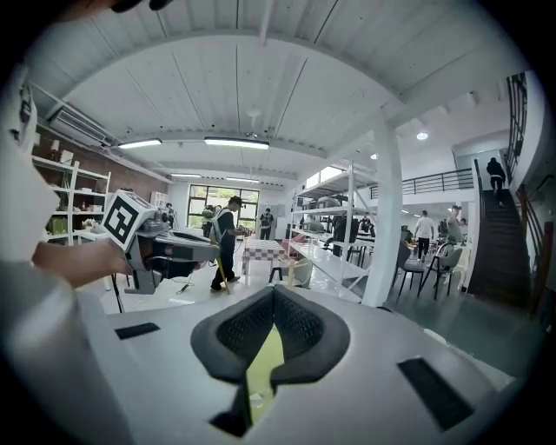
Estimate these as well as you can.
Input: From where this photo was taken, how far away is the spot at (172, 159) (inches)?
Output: 129.0
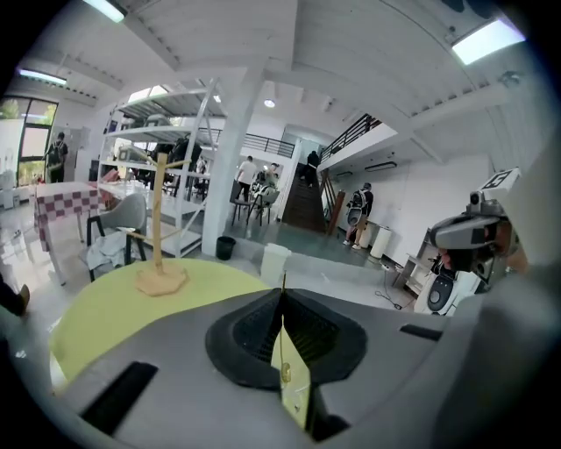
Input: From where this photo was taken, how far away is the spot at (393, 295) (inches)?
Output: 65.9
